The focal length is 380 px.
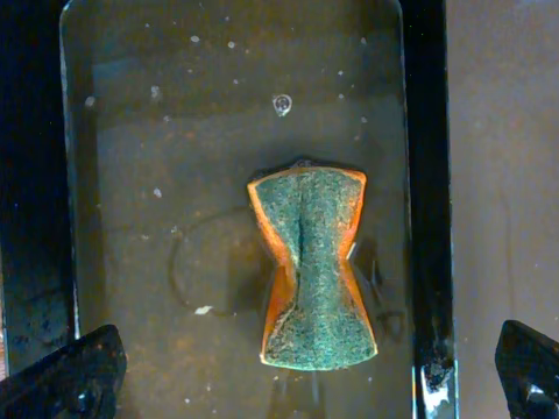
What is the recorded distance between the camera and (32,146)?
182mm

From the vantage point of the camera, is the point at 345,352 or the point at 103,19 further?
the point at 103,19

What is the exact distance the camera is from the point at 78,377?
0.081 meters

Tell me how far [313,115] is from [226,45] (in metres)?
0.057

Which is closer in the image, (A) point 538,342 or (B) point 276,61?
(A) point 538,342

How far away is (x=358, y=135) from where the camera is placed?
0.628ft

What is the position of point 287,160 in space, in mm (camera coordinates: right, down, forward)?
(4, -25, 195)

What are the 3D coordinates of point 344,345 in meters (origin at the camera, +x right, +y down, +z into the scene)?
(0.029, 0.061, 0.166)

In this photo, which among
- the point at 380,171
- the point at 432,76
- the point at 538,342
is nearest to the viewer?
the point at 538,342

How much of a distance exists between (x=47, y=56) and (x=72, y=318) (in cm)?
13.0

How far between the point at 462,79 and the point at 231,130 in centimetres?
12.4

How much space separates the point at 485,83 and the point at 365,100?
0.065 m

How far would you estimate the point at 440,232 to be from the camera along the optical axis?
16.0 cm

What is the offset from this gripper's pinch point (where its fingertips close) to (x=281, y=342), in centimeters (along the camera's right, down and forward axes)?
(-0.7, 2.6, 7.6)

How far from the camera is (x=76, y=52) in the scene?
202mm

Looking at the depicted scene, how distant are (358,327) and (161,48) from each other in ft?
0.554

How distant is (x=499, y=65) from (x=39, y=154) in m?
0.232

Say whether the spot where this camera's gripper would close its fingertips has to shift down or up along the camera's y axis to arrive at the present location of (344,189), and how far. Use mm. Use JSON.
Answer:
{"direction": "up", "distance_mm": 43}

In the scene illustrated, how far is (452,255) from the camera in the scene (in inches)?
6.04

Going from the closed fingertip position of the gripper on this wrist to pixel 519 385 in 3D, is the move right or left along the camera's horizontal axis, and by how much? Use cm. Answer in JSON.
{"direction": "right", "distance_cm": 4.7}

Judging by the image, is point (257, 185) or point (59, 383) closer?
point (59, 383)

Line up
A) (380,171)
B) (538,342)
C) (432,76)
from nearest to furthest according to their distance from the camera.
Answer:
(538,342), (432,76), (380,171)

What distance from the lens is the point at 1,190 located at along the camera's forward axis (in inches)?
6.48

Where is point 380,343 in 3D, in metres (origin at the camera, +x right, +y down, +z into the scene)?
(0.053, 0.070, 0.193)

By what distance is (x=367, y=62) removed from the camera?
0.191 metres

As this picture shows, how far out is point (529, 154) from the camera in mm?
187

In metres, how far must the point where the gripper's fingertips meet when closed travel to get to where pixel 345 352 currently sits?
0.081
